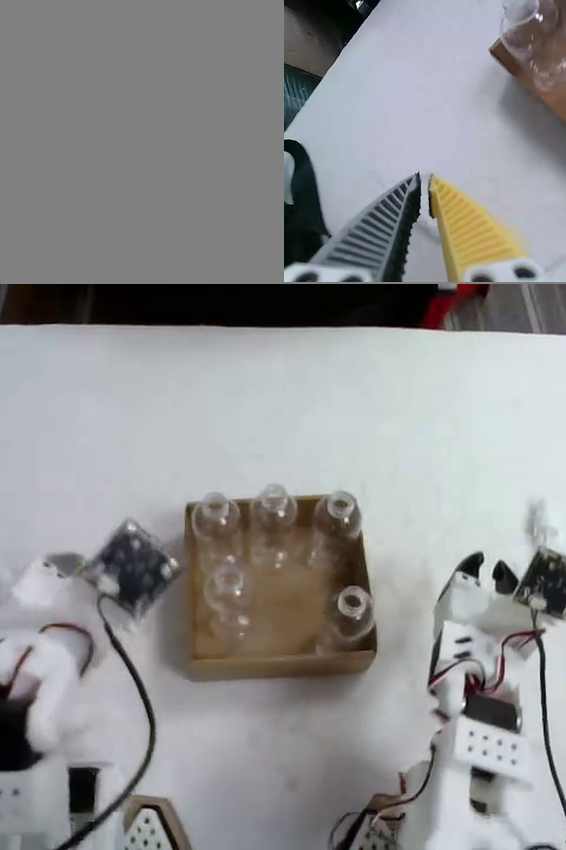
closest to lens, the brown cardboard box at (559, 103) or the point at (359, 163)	brown cardboard box at (559, 103)
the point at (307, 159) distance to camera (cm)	47.4
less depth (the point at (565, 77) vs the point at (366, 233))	point at (366, 233)
